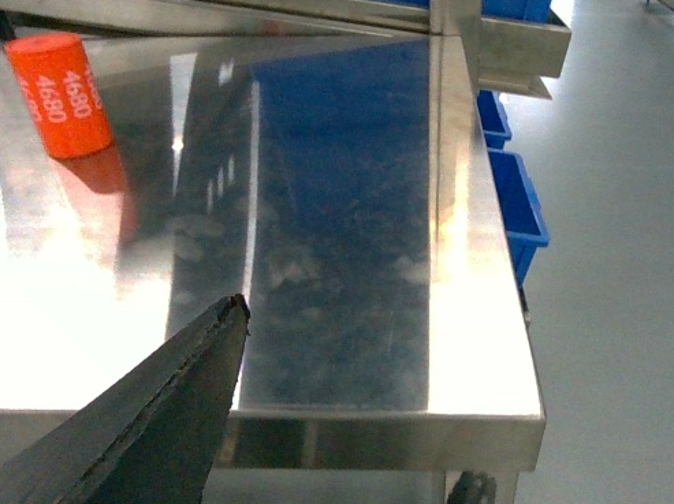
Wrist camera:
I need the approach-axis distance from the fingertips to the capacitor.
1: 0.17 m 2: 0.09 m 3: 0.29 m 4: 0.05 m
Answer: 3
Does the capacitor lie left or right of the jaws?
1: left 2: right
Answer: 1
